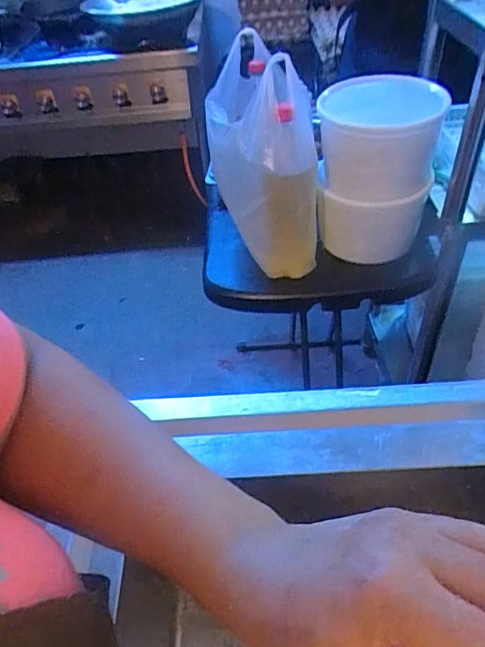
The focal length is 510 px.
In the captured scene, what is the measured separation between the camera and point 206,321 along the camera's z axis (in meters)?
1.87

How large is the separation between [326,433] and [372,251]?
1.725 feet

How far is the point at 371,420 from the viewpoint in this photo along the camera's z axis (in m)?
0.52

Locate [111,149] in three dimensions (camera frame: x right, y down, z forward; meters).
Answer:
(-0.610, -0.810, 2.393)

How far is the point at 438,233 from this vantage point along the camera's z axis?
0.92 metres

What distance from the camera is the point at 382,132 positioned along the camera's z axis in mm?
790

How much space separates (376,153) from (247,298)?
12.83 inches

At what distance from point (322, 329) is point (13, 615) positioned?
1517mm

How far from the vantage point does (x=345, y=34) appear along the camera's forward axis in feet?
5.17

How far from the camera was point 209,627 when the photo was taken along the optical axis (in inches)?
22.47

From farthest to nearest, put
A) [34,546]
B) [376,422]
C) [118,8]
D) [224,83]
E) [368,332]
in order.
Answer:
1. [118,8]
2. [368,332]
3. [224,83]
4. [376,422]
5. [34,546]

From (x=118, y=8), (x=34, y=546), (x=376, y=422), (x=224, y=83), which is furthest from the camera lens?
(x=118, y=8)

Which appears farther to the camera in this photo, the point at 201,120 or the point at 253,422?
the point at 201,120

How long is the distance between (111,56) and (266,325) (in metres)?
1.00

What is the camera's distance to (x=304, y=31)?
1.86m

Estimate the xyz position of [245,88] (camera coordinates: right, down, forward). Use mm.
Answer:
(4, -372, 815)

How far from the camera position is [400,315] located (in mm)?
1517

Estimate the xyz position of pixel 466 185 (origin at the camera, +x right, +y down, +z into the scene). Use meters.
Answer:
(0.376, -0.231, 0.861)

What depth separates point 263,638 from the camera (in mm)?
207

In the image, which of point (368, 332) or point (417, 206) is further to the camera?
point (368, 332)

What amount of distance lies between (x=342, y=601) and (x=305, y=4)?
2.31 meters

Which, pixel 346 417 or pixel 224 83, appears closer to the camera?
pixel 346 417

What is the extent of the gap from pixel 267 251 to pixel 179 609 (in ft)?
1.96
